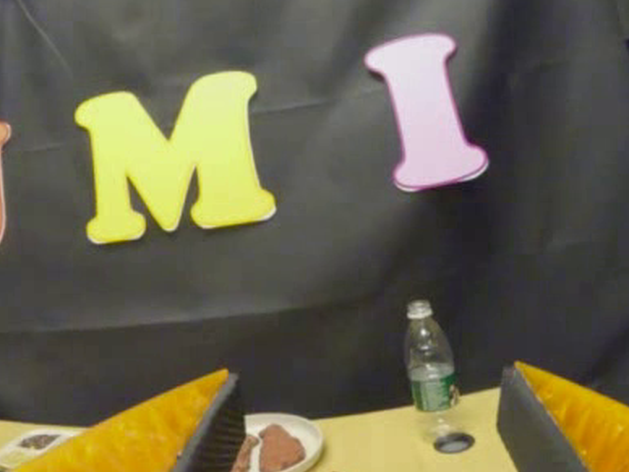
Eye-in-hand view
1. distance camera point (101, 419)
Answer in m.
0.879
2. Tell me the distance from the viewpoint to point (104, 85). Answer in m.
0.860
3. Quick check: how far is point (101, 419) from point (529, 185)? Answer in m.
0.933
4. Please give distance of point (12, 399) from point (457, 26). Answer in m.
1.174
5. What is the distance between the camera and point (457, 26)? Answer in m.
0.827
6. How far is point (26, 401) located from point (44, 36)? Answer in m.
0.802
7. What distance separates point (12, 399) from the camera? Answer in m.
0.860
